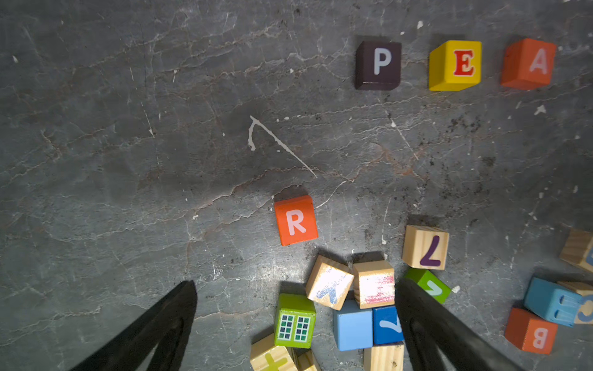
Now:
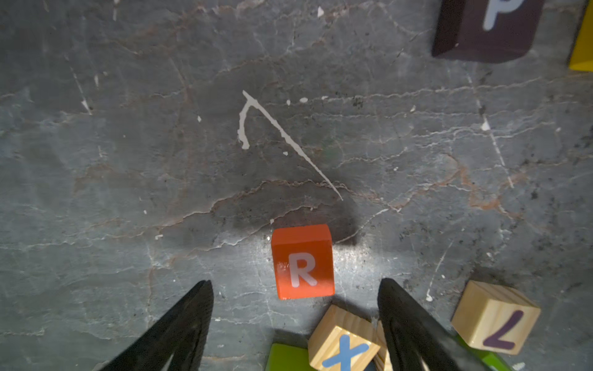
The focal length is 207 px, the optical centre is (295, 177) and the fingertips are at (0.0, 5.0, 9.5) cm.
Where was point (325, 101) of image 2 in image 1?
[299, 117]
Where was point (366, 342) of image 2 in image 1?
[344, 274]
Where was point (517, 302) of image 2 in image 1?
[434, 231]
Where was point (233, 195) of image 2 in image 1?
[246, 181]
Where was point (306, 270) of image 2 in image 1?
[298, 222]
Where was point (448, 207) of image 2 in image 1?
[382, 175]
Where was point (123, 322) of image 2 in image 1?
[165, 292]
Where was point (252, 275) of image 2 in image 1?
[261, 238]
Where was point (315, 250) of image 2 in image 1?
[303, 207]
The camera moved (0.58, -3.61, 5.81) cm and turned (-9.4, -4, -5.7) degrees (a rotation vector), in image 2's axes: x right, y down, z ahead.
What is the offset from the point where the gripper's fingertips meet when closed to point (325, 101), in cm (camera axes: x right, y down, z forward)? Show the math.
In image 1: (299, 117)
Lens distortion: small, but non-square pixels can throw off triangulation
Estimated depth ≈ 9.8 cm
Right of the camera ≈ 1.4 cm
Down from the camera ≈ -3.3 cm
Offset = (right, down, depth) − fingertips = (1.4, -3.3, 9.8) − (0.0, 5.0, 9.5) = (1.4, -8.3, 0.3) cm
If I closed now, would that point be between the fingertips? no
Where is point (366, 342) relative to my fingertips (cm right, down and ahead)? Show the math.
In image 1: (344, 274)
Lens distortion: small
With the camera's turn undone = (344, 274) rotated by (9.4, 4, 5.7) degrees = (348, 241)
Parallax in y = 241 − 342 = -101 px
Pixels from centre = 241 − 177 = 64 px
Depth = (focal length × move down − pixels from centre × move ahead) / parallax = (207 × (-3.61) − 64 × 5.81) / (-101) = (-747.27 − 371.84) / (-101) = -1119.11 / (-101) = 11.1 cm
Right of the camera ≈ 3.8 cm
Down from the camera ≈ 8.3 cm
Offset = (right, down, depth) − fingertips = (3.8, 8.3, 11.1) − (0.0, 5.0, 9.5) = (3.8, 3.3, 1.6) cm
If I closed now, would that point be between the fingertips? no
